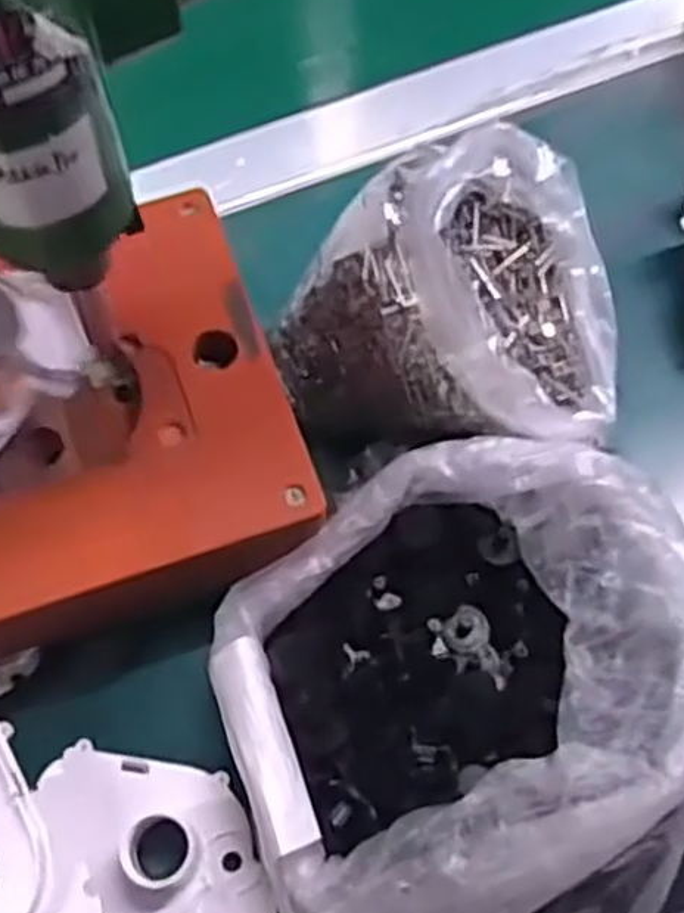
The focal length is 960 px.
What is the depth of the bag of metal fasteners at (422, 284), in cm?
39.2
